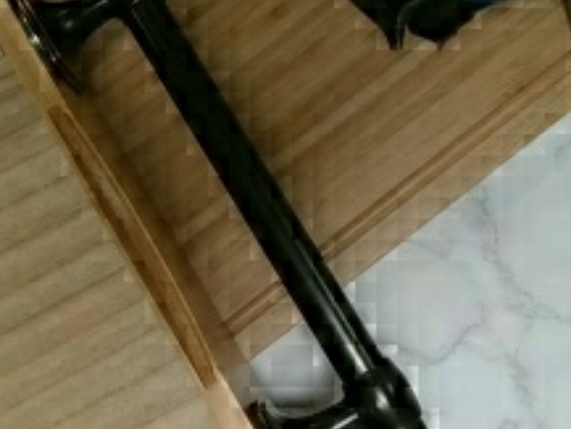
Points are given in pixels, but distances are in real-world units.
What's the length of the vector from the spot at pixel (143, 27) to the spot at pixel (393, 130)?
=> 143 mm or so.
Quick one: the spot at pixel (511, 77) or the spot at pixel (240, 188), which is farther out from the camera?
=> The spot at pixel (511, 77), I'd say.
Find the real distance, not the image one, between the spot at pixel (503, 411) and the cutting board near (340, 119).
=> Estimated: 174 mm.
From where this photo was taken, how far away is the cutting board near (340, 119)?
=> The depth is 436 mm.
